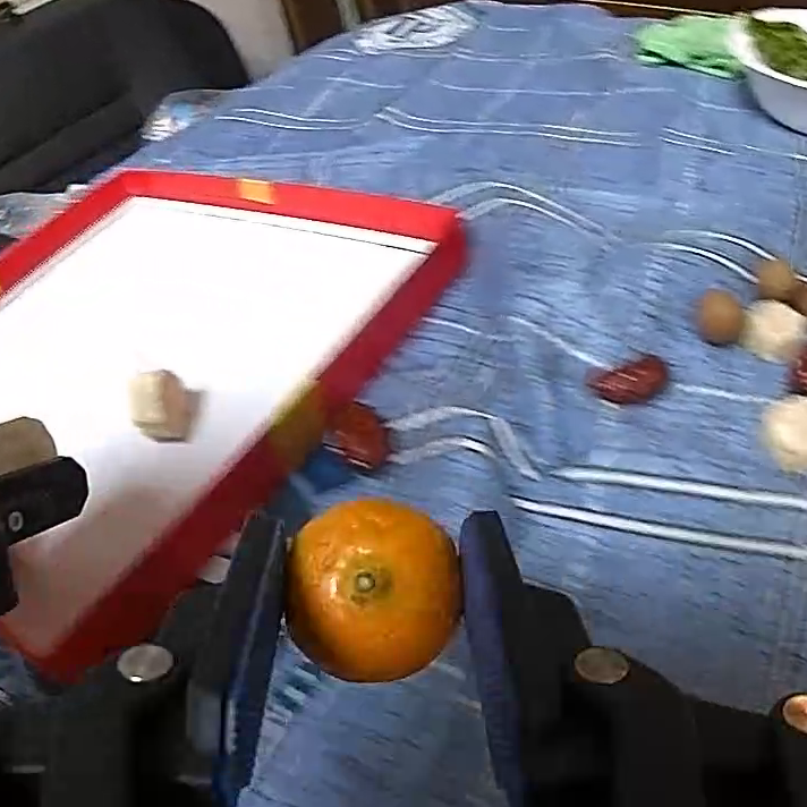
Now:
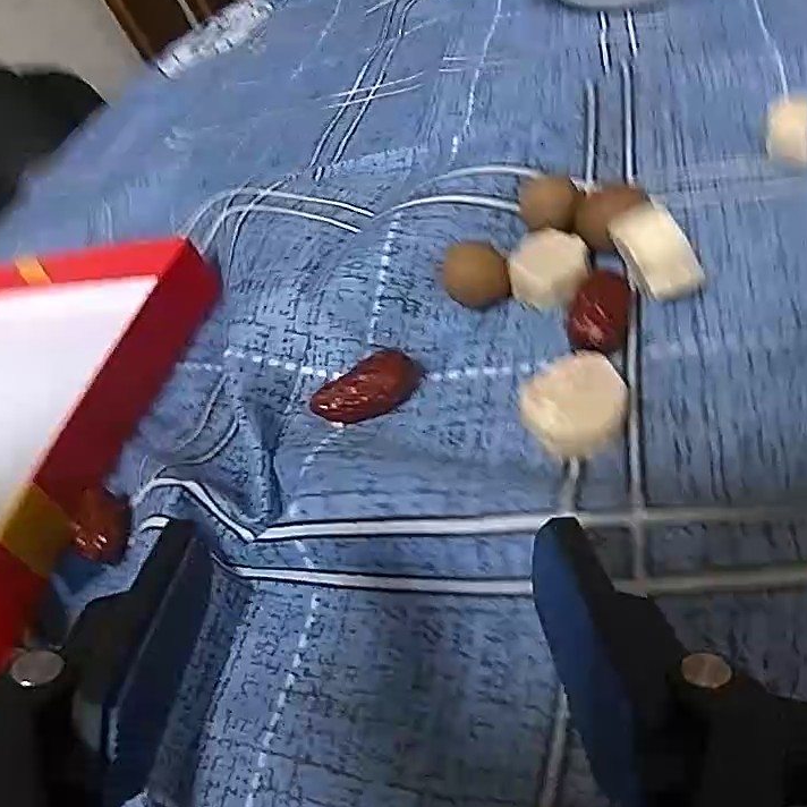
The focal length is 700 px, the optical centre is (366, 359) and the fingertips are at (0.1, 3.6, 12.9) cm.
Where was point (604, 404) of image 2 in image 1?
out of view
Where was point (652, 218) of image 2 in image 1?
out of view
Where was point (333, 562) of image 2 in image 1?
[615, 507]
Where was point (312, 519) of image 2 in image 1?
[610, 467]
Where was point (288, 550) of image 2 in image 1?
[576, 489]
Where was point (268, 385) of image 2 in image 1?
[545, 356]
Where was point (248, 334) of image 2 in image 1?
[534, 310]
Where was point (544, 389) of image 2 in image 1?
[782, 416]
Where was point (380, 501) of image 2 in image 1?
[676, 465]
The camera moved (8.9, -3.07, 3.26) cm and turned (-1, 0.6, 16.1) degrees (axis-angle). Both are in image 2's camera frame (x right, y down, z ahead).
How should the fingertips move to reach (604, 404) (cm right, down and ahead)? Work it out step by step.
In image 1: out of view, so can't triangulate
Estimated depth ≈ 15.6 cm
Right of the camera ≈ 5.5 cm
Down from the camera ≈ 1.0 cm
Offset = (right, down, depth) − fingertips = (5.5, 1.0, 15.6) − (0.1, 3.6, 12.9) = (5.4, -2.6, 2.7) cm
Between the fingers? no
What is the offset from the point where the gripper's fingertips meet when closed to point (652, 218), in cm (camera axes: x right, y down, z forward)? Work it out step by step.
In image 1: out of view, so can't triangulate
Estimated depth ≈ 17.6 cm
Right of the camera ≈ 7.7 cm
Down from the camera ≈ -3.8 cm
Offset = (right, down, depth) − fingertips = (7.7, -3.8, 17.6) − (0.1, 3.6, 12.9) = (7.6, -7.4, 4.7) cm
Between the fingers? no
